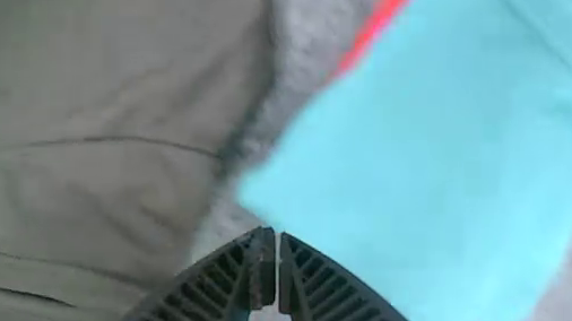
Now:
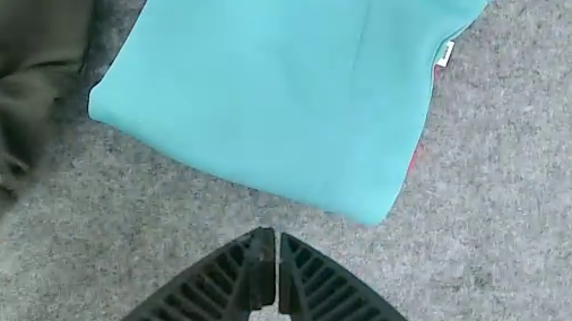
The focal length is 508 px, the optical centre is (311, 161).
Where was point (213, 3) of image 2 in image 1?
[383, 118]
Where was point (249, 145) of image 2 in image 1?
[376, 261]
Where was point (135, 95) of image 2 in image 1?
[285, 191]
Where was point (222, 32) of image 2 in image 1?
[383, 147]
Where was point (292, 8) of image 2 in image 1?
[457, 138]
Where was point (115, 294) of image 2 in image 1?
out of view
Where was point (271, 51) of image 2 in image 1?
[425, 176]
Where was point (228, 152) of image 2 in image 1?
[355, 263]
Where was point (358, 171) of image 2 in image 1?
[474, 310]
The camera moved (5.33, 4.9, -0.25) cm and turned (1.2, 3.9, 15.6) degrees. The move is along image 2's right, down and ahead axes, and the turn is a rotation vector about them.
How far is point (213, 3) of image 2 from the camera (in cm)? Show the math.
Match in image 1: (383, 118)
Lens distortion: small
With the camera's turn undone = (383, 118) rotated by (-1.2, -3.9, -15.6) degrees = (336, 116)
Shift in x = 336 - 213 = 123 px
Pixels from centre = 336 - 311 = 25 px
Depth = (focal length * move right - pixels from centre * move ahead) / shift = (508 * 5.33 - 25 * (-0.25)) / 123 = (2707.64 - (-6.25)) / 123 = 2713.89 / 123 = 22.1 cm
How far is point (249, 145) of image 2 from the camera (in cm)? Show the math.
Match in image 1: (376, 261)
Lens distortion: small
With the camera's turn undone = (376, 261) rotated by (-1.2, -3.9, -15.6) degrees = (367, 255)
Shift in x = 367 - 249 = 118 px
Pixels from centre = 367 - 311 = 56 px
Depth = (focal length * move right - pixels from centre * move ahead) / shift = (508 * 5.33 - 56 * (-0.25)) / 118 = (2707.64 - (-14)) / 118 = 2721.64 / 118 = 23.1 cm
